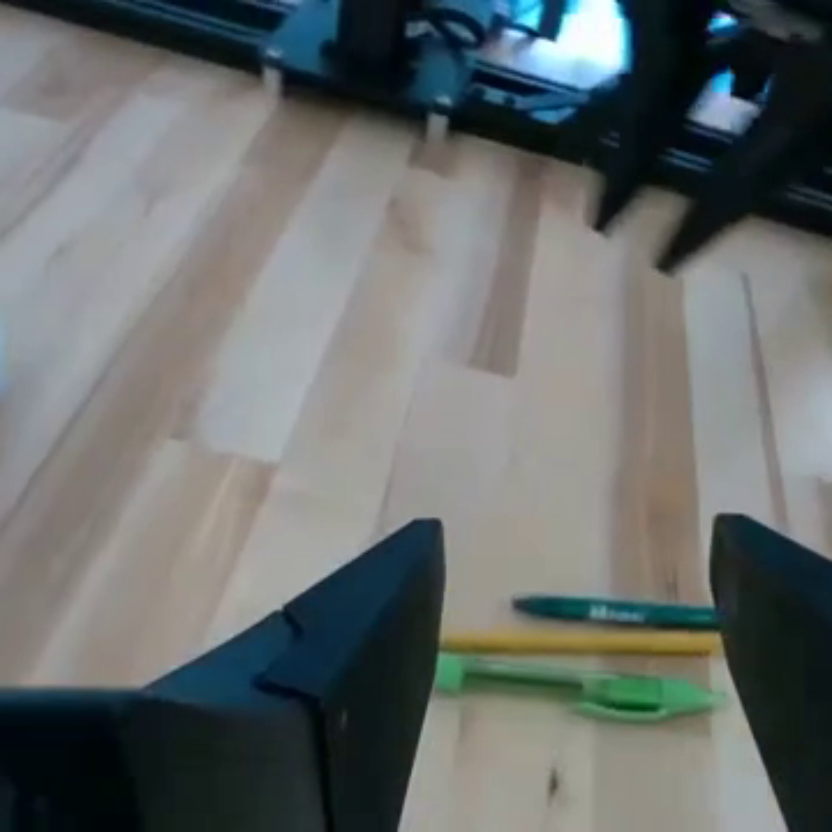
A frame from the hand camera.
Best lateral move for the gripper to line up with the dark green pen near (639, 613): right.
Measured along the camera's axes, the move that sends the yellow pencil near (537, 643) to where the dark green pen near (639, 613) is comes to 39 millimeters to the right, 7 millimeters up and 15 millimeters forward.
